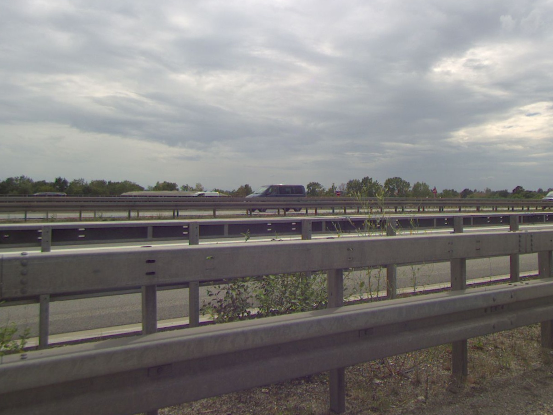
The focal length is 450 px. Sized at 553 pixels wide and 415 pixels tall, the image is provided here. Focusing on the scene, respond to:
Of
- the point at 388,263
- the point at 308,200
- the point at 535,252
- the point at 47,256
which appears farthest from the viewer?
the point at 308,200

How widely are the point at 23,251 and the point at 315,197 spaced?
24.8 metres

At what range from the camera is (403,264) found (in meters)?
3.96

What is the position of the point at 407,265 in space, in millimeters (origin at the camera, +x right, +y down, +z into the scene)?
(1164, 489, 4033)

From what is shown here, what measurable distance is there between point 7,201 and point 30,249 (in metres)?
16.1

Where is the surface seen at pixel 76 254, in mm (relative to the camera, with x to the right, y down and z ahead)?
(-3966, 876, 9017)

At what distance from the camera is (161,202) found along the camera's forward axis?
20408 millimetres

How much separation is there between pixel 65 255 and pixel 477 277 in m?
7.53

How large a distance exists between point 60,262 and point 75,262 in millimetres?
247

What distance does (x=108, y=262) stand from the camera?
817 centimetres

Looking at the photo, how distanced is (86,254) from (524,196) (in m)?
34.6

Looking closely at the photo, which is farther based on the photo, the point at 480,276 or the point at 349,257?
the point at 480,276

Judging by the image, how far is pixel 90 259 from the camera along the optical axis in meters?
8.59

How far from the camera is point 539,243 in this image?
422 centimetres

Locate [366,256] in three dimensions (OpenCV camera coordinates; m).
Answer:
(0.62, 0.32, 3.12)

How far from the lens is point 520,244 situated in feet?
13.2

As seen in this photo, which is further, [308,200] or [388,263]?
[308,200]

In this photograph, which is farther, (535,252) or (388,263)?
(535,252)

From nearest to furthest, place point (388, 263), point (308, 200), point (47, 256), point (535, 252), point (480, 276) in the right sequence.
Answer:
1. point (388, 263)
2. point (535, 252)
3. point (480, 276)
4. point (47, 256)
5. point (308, 200)

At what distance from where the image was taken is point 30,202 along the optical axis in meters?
17.8

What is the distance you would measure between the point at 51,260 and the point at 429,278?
6.77 m

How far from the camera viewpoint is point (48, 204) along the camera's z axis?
18194 millimetres

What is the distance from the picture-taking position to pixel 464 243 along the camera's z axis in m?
3.62
